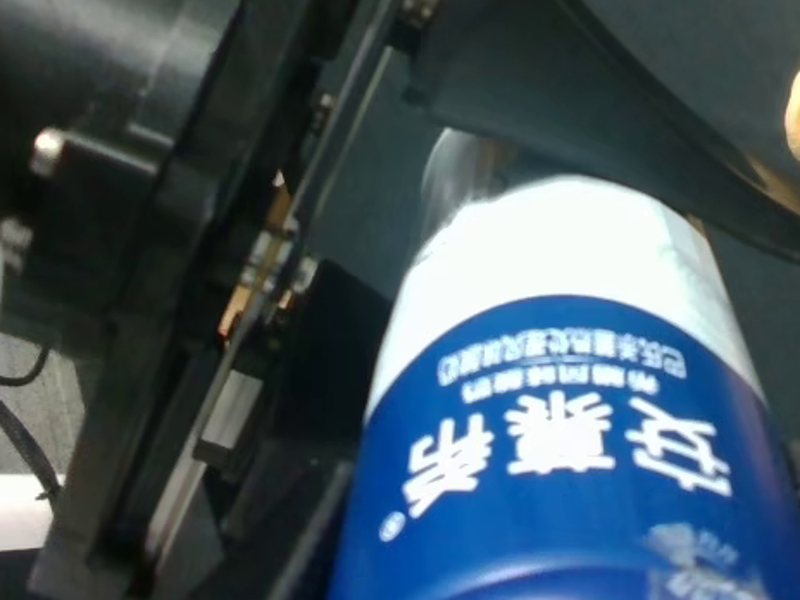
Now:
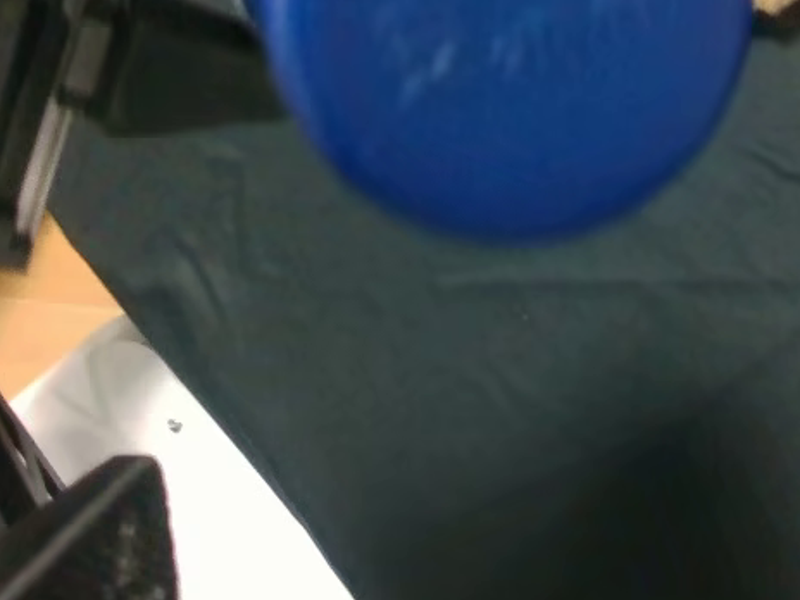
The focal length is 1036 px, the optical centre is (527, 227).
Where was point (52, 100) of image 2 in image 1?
[181, 458]
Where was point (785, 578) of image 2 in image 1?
out of view
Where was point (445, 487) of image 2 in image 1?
out of view
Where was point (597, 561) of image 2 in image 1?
out of view
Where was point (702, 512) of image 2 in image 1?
out of view
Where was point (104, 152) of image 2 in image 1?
[367, 225]
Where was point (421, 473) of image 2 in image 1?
out of view
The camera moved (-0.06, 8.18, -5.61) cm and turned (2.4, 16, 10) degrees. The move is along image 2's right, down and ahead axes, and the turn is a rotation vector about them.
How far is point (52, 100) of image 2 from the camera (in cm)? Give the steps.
Match in image 1: (181, 458)
Lens distortion: small
Without the rotation = (181, 458) rotated by (-2.4, -16, -10) degrees = (-129, 635)
Shift in y = 635 − 100 = 535 px
Pixels from centre = 635 − 227 = 408 px
Depth = (focal length × move down − pixels from centre × move ahead) ÷ shift = (1036 × 8.18 − 408 × (-5.61)) ÷ 535 = (8474.48 − (-2288.88)) ÷ 535 = 10763.36 ÷ 535 = 20.1 cm
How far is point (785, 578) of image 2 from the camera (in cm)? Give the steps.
Match in image 1: out of view, so can't triangulate
Depth by eye ≈ 40.1 cm
